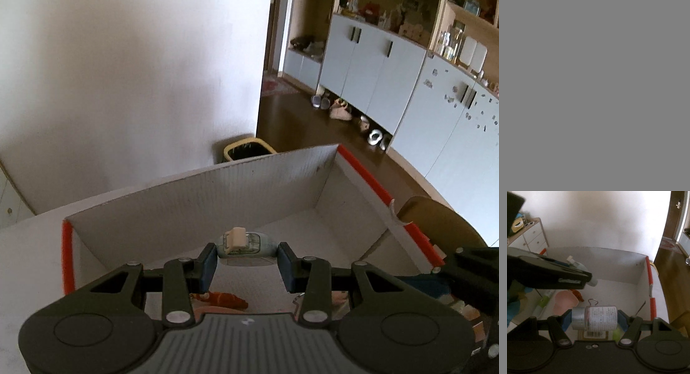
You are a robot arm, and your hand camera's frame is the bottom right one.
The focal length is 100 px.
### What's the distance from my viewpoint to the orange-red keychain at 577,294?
26.0cm

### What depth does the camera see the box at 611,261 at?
26.1cm

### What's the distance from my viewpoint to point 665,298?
114.5cm

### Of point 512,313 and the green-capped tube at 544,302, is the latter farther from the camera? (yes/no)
yes

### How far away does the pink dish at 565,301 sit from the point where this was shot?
25.3cm

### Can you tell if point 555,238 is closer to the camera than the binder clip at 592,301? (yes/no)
no

